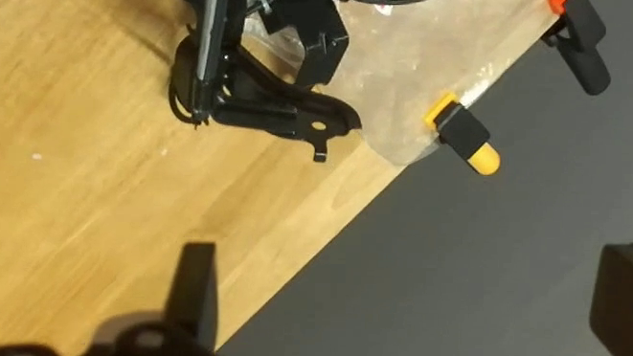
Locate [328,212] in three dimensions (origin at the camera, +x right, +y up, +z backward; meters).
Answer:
(0.010, -0.028, -0.565)

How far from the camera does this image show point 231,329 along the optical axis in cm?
59.3

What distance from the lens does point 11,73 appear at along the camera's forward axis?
335mm

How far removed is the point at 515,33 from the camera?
536 mm

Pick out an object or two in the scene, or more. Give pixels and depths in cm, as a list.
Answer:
- bag [404,79]: 49.7 cm
- assembly [284,105]: 37.5 cm
- yellow-tipped clamp [463,133]: 54.4 cm
- red-tipped clamp [580,36]: 53.4 cm

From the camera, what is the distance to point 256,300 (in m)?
0.585

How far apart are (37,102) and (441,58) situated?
28.1 centimetres

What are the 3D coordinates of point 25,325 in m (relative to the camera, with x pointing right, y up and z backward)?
(-0.192, -0.097, -0.451)

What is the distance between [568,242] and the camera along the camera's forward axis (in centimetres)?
76.5

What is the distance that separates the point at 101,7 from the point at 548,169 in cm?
57.6

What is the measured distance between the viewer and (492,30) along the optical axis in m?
0.527

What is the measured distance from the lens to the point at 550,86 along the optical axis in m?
0.798

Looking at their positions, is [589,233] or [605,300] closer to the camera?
[605,300]

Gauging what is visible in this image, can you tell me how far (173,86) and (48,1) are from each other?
0.267 ft

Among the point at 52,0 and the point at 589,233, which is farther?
the point at 589,233

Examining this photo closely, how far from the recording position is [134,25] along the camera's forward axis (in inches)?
14.08

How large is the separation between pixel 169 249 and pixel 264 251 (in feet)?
0.291

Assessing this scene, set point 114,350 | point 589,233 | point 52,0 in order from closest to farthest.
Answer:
1. point 114,350
2. point 52,0
3. point 589,233
